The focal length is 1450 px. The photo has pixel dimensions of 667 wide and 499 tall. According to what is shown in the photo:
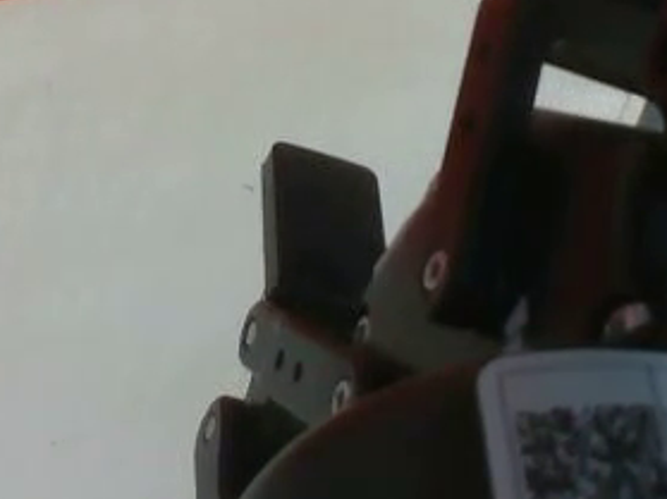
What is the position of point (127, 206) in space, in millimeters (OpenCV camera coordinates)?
(-84, -17, 587)

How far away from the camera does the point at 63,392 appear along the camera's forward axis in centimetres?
66.1

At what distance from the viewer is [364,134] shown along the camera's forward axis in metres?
0.66

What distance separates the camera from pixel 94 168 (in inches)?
21.85

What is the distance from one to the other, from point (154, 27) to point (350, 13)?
10.1cm

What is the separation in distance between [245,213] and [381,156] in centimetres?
7.8

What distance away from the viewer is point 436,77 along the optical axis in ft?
2.18

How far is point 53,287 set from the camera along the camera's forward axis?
596 mm

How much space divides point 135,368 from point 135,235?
102 millimetres

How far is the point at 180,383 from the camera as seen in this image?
28.45 inches

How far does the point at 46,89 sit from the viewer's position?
19.87 inches

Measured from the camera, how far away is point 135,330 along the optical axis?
661mm

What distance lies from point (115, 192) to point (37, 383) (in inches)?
4.52

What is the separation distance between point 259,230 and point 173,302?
0.05m

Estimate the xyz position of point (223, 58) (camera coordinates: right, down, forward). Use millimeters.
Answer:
(-42, -74, 554)

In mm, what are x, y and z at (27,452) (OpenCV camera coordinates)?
(-142, 94, 678)

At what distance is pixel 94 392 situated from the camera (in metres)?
0.68

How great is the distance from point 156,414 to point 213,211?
14.8 cm
